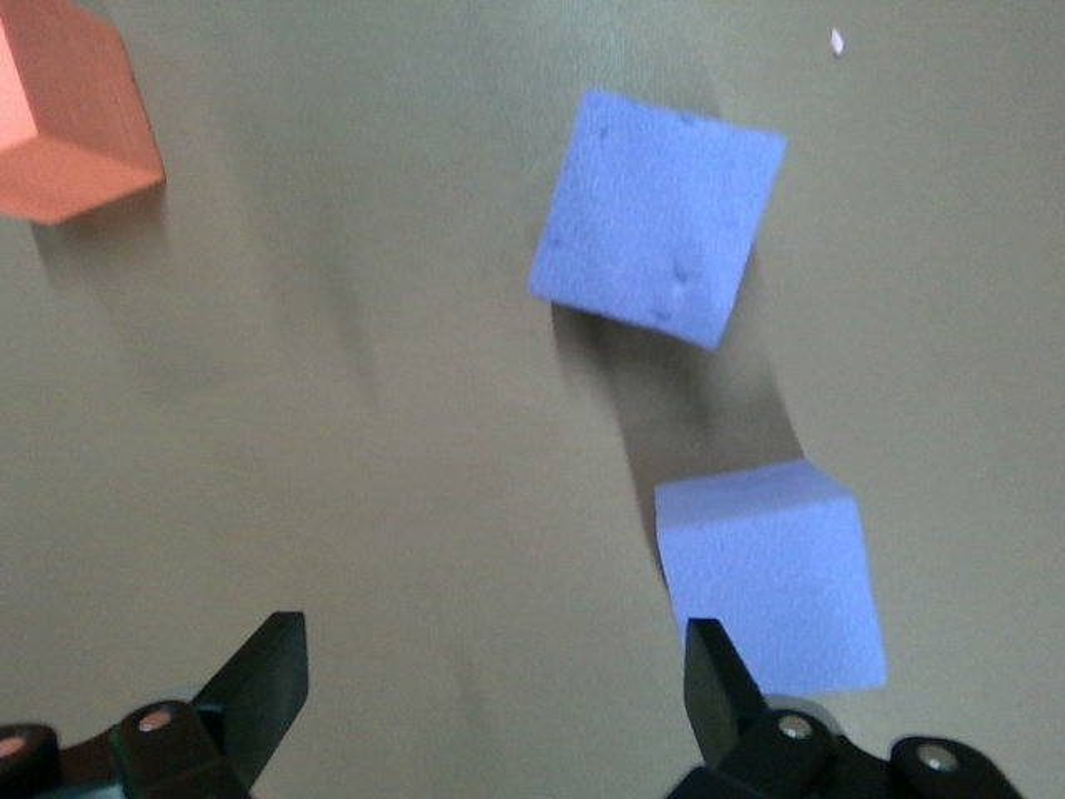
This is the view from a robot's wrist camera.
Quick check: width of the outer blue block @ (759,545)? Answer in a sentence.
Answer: To fit around the outer blue block @ (759,545), the fingers should spread 5.7 centimeters.
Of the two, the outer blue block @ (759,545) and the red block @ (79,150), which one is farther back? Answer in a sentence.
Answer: Given the outer blue block @ (759,545) and the red block @ (79,150), the farther one from the lens is the red block.
